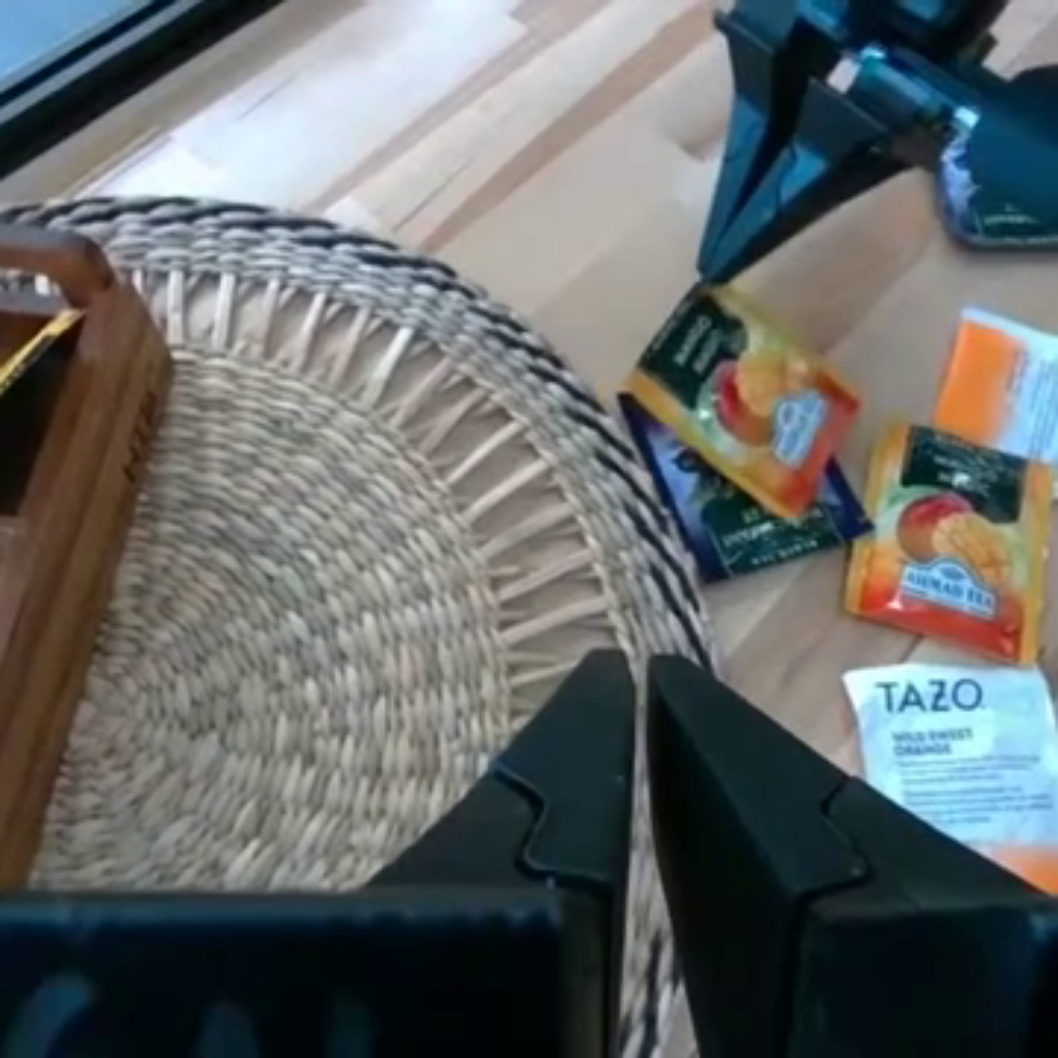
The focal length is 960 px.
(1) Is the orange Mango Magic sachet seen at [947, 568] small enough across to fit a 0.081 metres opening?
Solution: yes
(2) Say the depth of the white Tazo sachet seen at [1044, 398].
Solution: Estimated at 0.350 metres.
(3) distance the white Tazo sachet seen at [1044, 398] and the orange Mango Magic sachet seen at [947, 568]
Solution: ~0.086 metres
